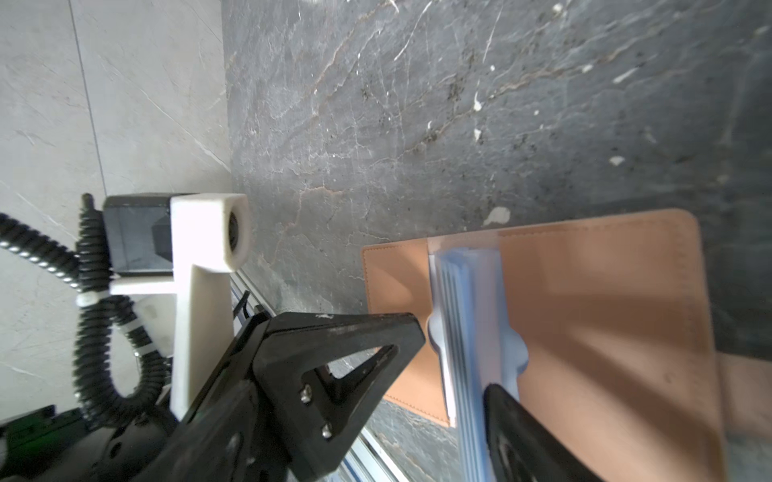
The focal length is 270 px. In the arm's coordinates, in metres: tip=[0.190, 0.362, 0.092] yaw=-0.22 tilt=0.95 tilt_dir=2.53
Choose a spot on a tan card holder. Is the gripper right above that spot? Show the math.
Tan card holder: pixel (604, 280)
Where the gripper would land: (482, 328)
Gap right in the picture: about 0.046 m
Gap up in the picture: about 0.035 m
Picture right, in the arm's axes = (cos(yaw), sin(yaw)) = (cos(-0.22), sin(-0.22)) = (0.976, -0.218)
Picture up, in the arm's axes = (-sin(yaw), cos(yaw)) = (0.218, 0.976)
Move = gap right * picture right + gap up * picture up = 0.046 * (0.976, -0.218) + 0.035 * (0.218, 0.976) = (0.053, 0.024) m
New position = tip + move = (0.190, 0.362) + (0.053, 0.024) = (0.243, 0.386) m
Distance to move = sqrt(0.053^2 + 0.024^2) = 0.058 m
Lined up (within 0.02 m)? 0.058 >= 0.02, so no
